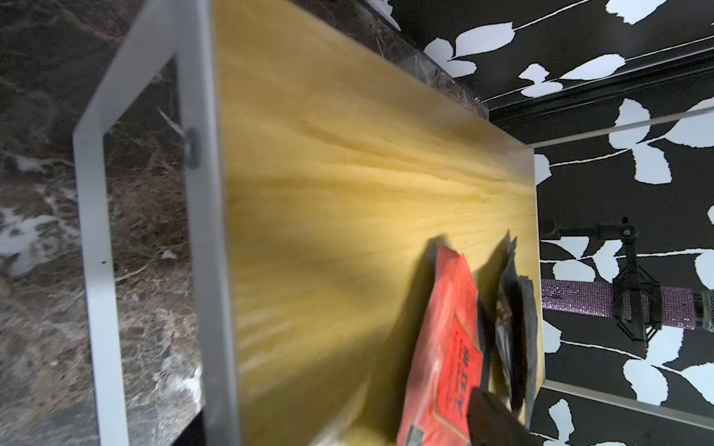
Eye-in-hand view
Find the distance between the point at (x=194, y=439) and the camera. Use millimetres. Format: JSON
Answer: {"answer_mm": 65}
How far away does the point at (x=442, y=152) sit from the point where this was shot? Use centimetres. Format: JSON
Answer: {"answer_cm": 13.4}
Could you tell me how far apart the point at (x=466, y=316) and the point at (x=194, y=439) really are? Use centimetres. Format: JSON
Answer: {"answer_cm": 10.3}
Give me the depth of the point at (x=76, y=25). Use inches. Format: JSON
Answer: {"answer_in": 6.8}
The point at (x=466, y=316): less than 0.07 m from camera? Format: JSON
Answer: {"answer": false}
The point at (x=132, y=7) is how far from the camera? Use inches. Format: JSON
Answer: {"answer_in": 7.6}
